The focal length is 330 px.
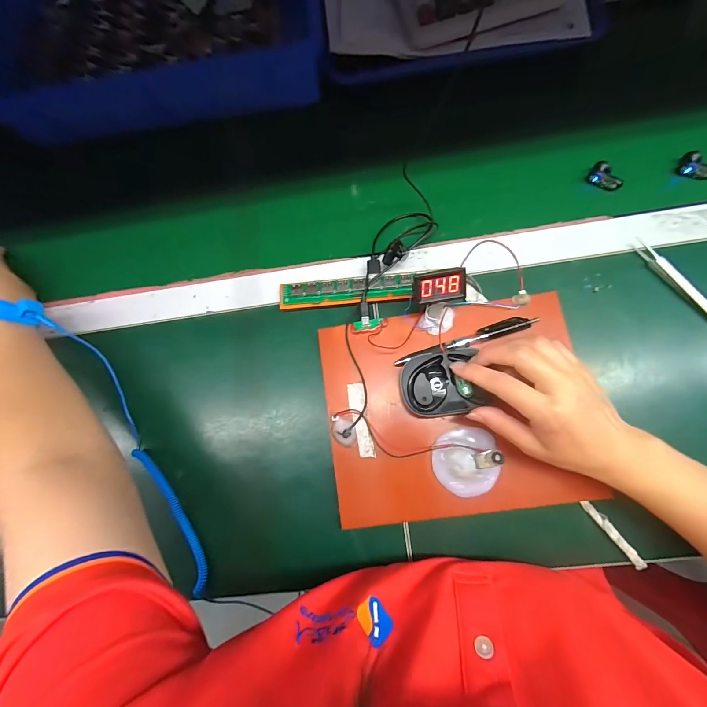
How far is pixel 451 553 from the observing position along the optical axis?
323 millimetres

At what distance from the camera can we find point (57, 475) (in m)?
0.241

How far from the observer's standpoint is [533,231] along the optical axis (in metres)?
0.368

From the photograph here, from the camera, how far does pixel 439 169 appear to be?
0.511m

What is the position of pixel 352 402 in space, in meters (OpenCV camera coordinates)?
(-0.001, 0.050, 0.336)

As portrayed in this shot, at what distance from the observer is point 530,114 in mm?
465

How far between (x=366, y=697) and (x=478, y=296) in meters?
0.327

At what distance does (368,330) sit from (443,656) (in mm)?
263

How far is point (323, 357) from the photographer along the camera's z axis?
35.2cm

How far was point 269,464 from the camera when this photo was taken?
34.8cm

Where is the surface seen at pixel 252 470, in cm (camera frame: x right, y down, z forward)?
(-10.6, 12.4, 34.7)

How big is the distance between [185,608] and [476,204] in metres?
0.618

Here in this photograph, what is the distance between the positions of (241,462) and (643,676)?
33.3cm

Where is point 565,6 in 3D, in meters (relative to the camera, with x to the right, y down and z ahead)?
(0.239, -0.392, 0.371)

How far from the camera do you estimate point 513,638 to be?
0.217m

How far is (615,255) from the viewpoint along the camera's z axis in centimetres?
35.2

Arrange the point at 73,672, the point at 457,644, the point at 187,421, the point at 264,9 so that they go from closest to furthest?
1. the point at 73,672
2. the point at 457,644
3. the point at 187,421
4. the point at 264,9

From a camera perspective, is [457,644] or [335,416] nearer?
[457,644]

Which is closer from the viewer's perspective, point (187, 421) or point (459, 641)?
point (459, 641)

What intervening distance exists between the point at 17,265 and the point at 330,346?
18.08 inches

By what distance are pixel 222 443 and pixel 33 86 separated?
51.5cm

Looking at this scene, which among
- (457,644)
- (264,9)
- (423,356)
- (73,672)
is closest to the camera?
(73,672)

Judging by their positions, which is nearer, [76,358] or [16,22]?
[76,358]
